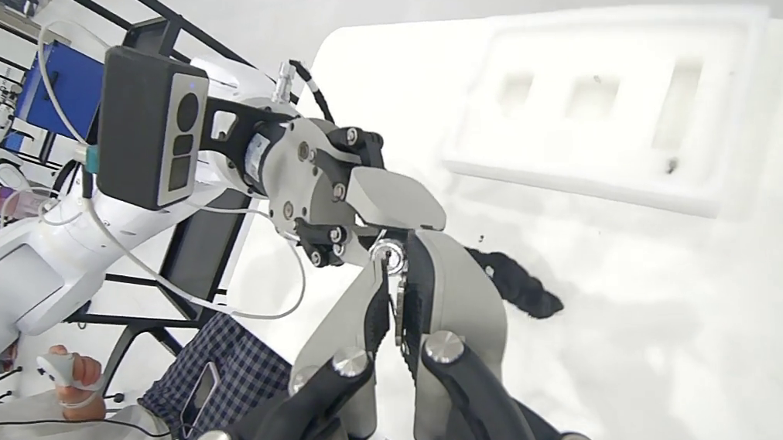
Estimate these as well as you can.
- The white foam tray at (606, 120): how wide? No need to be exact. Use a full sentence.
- The physical width of the white foam tray at (606, 120) comes out to 0.28 metres.
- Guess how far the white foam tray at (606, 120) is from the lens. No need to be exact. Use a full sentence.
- In camera coordinates, the white foam tray at (606, 120) has a depth of 0.39 metres.
